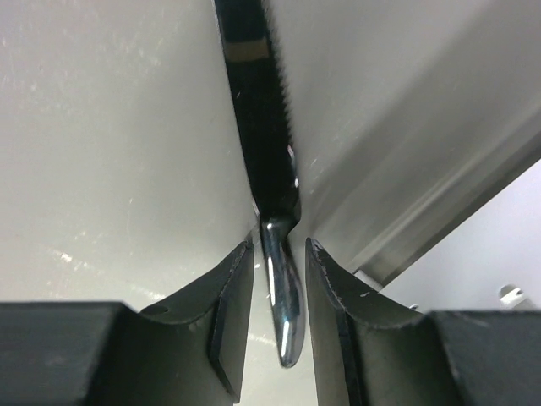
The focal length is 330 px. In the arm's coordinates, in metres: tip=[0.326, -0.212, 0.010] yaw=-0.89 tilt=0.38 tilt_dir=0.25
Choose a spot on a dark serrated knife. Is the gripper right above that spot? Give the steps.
Dark serrated knife: at (254, 74)
Where the gripper would land: (276, 246)
Gap right in the picture ≈ -0.007 m
Gap up in the picture ≈ 0.074 m
Picture right, in the arm's axes = (cos(yaw), sin(yaw)) = (cos(-0.89), sin(-0.89)) = (0.629, -0.777)
Picture up, in the arm's axes = (-sin(yaw), cos(yaw)) = (0.777, 0.629)
Move = gap right · picture right + gap up · picture up = -0.007 · (0.629, -0.777) + 0.074 · (0.777, 0.629) = (0.053, 0.052) m
Goal = tip + move = (0.326, -0.212) + (0.053, 0.052) = (0.379, -0.160) m
Length of the move = √(0.053² + 0.052²) = 0.074 m
Lined up (within 0.02 m)? 0.074 ≥ 0.02, so no
